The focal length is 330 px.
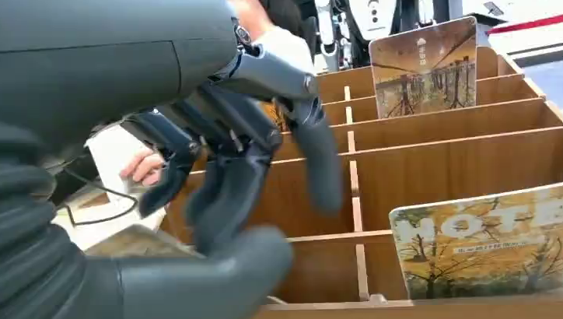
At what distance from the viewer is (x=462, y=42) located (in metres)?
0.172

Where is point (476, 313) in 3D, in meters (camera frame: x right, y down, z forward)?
(0.062, 0.049, 0.103)

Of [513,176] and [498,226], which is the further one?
[513,176]

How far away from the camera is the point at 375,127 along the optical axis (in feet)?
0.611

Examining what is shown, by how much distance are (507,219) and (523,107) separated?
0.118 meters

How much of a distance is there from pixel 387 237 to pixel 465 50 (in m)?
0.113

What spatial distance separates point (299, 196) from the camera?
0.183 metres

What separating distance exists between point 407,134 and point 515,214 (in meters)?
0.108

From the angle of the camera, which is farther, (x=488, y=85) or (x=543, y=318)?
(x=488, y=85)

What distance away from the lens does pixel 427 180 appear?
0.167m

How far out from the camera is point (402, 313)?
108mm

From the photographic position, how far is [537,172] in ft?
0.511

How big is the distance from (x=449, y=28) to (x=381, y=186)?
88mm

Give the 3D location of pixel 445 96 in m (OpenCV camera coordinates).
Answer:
(0.092, -0.036, 0.186)

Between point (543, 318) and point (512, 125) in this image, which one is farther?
point (512, 125)

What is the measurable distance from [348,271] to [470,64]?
12.8cm

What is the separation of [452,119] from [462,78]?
2.4 cm

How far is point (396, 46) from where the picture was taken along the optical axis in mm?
178

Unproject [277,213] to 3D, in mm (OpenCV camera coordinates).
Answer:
(-2, 31, 189)

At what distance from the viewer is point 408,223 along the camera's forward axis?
8.8 centimetres

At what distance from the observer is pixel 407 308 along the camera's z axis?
0.107 meters
